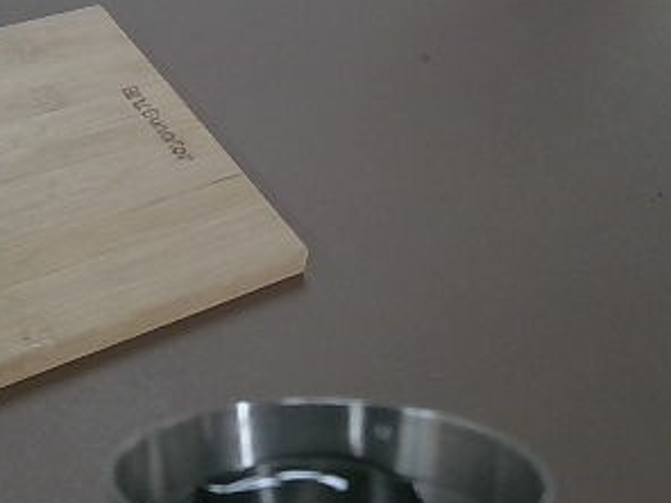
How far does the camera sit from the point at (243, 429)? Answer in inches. 9.6 inches
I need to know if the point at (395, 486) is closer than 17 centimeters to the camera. No
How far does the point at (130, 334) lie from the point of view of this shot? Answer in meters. 0.488 meters
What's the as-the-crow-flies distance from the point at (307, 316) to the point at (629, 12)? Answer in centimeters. 39.6 centimeters
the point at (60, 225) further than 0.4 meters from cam Yes
